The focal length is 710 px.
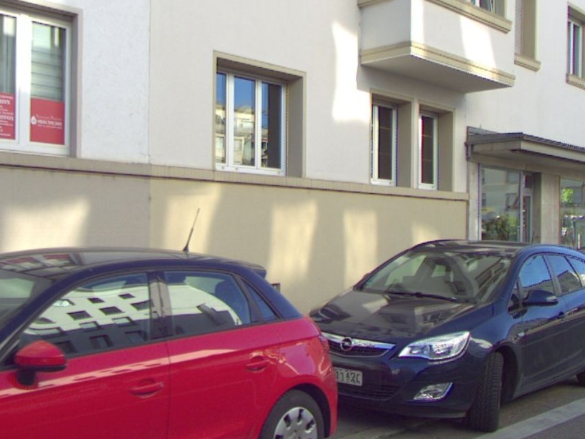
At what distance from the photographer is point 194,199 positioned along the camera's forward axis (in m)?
9.26

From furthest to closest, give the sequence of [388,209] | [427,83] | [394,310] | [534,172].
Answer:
[534,172], [427,83], [388,209], [394,310]

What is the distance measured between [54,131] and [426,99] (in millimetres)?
7815

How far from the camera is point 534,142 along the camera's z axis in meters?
14.5

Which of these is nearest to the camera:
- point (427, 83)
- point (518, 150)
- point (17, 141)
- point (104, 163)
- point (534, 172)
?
point (17, 141)

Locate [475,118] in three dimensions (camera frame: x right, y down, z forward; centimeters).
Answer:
(357, -193, 1503)

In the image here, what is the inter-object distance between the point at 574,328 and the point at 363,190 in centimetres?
521

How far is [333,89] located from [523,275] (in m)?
5.56

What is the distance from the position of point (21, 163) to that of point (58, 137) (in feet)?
2.62

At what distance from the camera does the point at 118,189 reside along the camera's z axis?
8.30 metres

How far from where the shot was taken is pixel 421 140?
14153mm

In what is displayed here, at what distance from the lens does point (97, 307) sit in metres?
4.29

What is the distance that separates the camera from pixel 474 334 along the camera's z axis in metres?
5.91

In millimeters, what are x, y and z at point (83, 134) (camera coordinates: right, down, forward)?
(-2430, -958, 8017)

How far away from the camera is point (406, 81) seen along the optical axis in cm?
1312

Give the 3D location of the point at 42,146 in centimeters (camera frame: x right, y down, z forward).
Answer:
(-285, -81, 779)

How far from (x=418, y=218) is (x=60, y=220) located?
24.4 ft

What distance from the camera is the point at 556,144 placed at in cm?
1526

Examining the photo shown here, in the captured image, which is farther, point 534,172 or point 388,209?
point 534,172

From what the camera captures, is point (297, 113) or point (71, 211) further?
point (297, 113)

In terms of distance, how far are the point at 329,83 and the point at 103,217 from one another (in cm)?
479

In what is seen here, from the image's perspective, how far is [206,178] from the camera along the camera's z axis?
9431 mm

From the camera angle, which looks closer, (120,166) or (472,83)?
(120,166)
